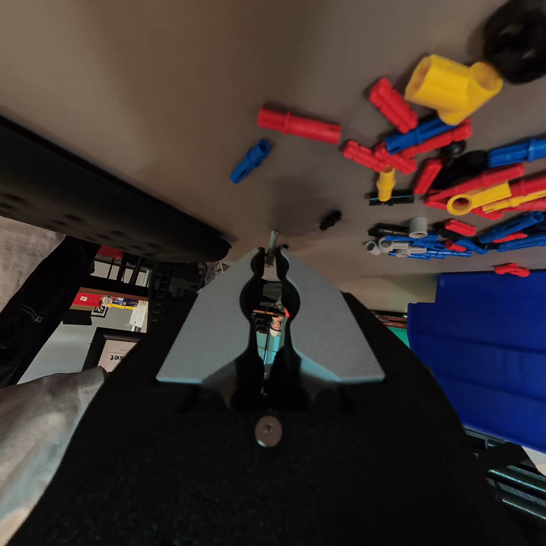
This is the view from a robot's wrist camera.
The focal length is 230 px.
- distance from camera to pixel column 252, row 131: 3 inches
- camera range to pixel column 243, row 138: 3 inches
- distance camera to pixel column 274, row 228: 6 inches
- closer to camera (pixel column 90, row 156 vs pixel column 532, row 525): pixel column 90, row 156
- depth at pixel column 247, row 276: 4 inches
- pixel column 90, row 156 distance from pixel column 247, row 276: 3 inches
